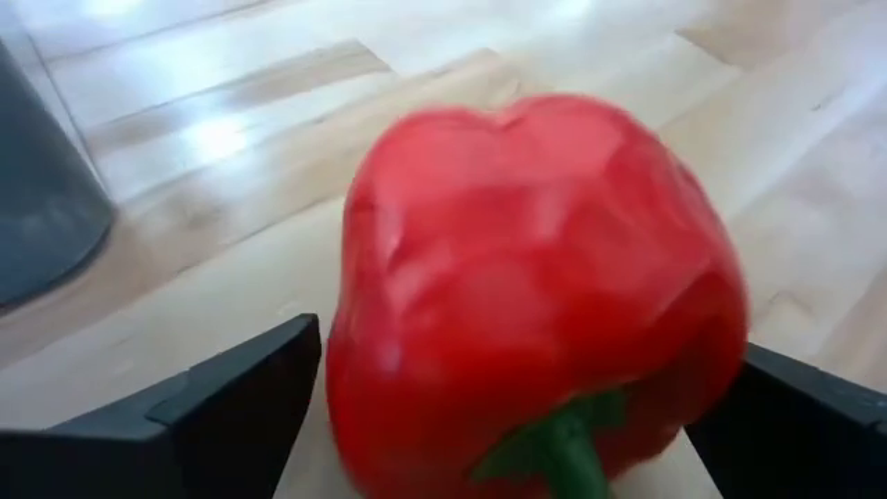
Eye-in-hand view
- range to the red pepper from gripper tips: 0.053 metres.
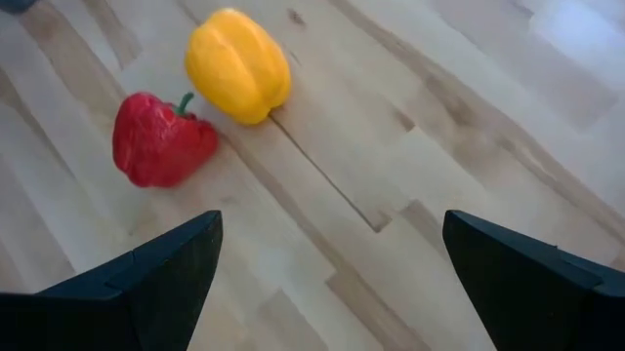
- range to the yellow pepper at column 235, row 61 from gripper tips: 0.167 metres.
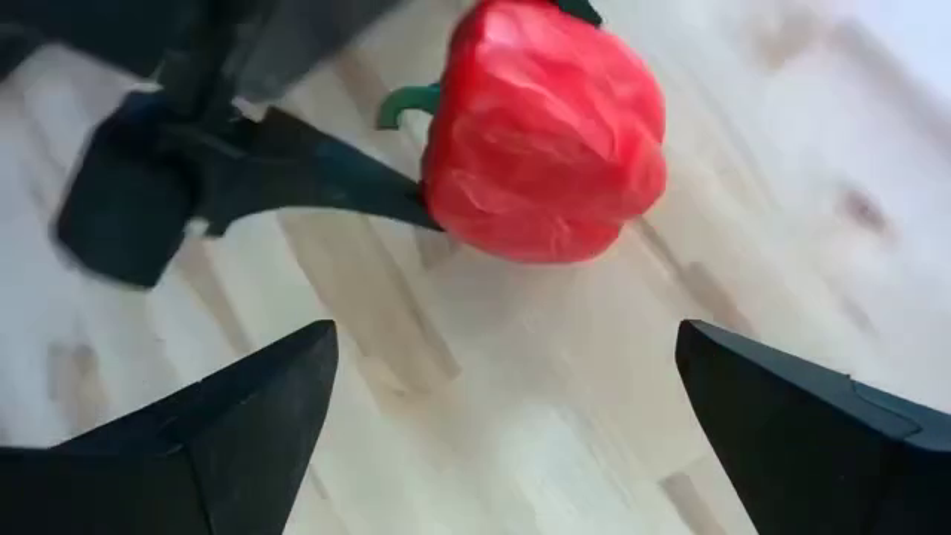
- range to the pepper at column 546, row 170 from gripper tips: 0.054 metres.
